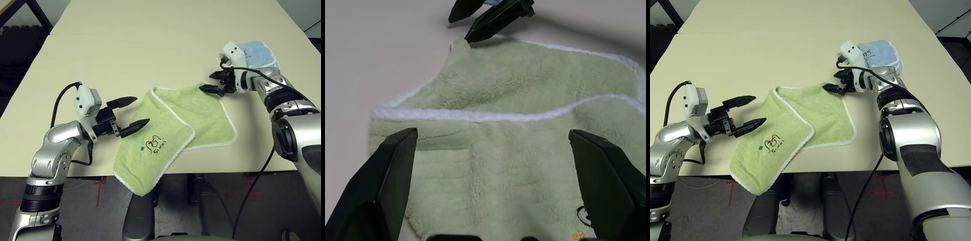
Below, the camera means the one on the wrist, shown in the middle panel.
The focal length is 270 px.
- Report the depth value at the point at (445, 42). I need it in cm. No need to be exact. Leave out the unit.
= 30
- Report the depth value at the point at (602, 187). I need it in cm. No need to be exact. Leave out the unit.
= 9
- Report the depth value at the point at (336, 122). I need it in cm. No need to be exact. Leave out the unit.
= 20
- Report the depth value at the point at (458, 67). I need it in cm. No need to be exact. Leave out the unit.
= 25
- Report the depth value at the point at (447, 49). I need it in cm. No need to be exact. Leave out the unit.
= 29
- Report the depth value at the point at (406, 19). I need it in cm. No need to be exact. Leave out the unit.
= 33
